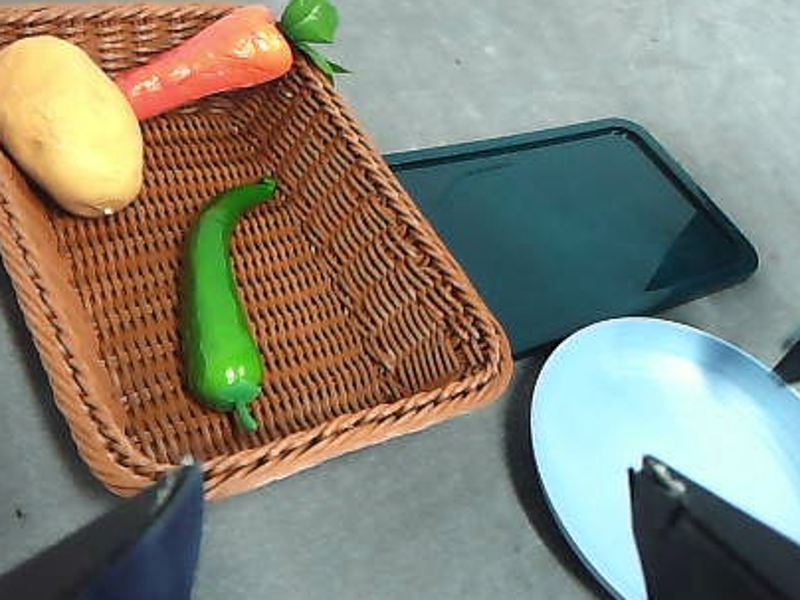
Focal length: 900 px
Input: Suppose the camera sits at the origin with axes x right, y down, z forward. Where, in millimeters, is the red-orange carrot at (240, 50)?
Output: (-98, -140, 487)
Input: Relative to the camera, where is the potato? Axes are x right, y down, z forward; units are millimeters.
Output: (-164, -87, 410)
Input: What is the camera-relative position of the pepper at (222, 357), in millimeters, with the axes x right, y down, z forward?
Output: (-86, 21, 389)
